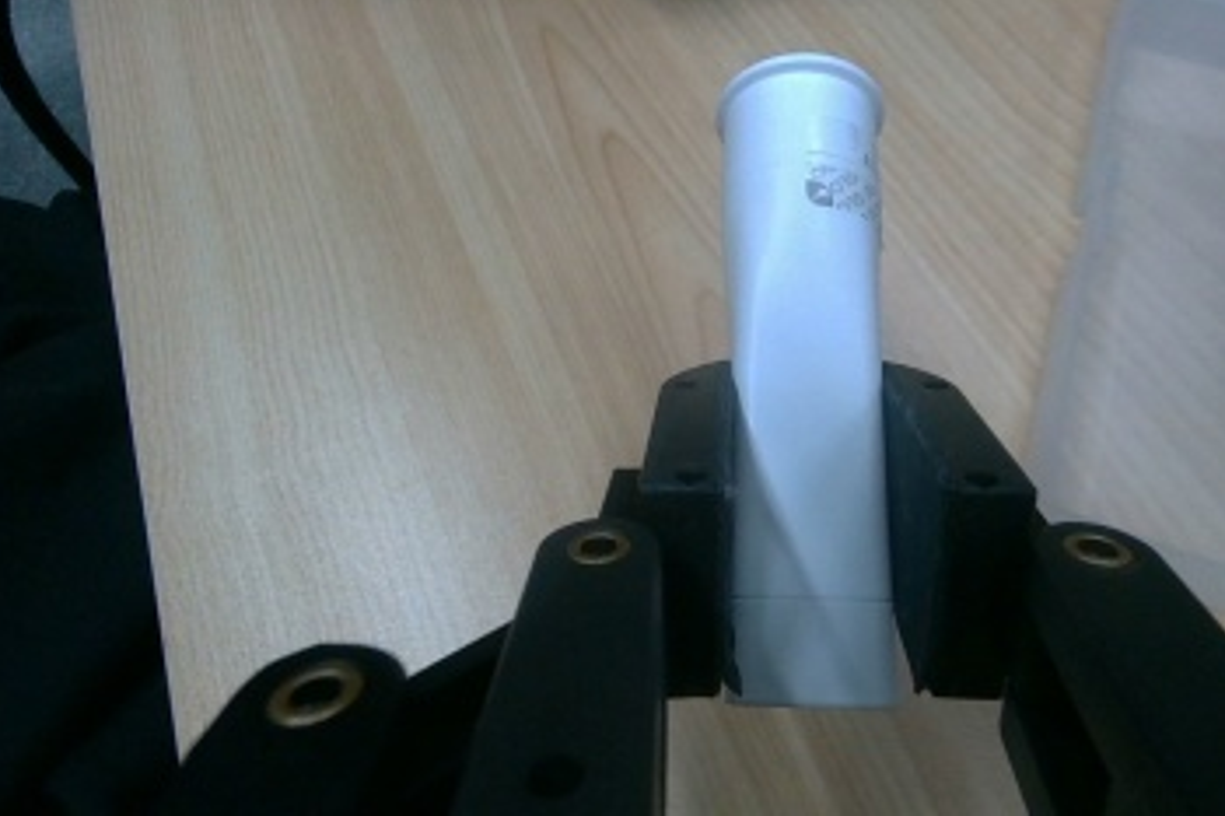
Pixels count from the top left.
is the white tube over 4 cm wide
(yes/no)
no
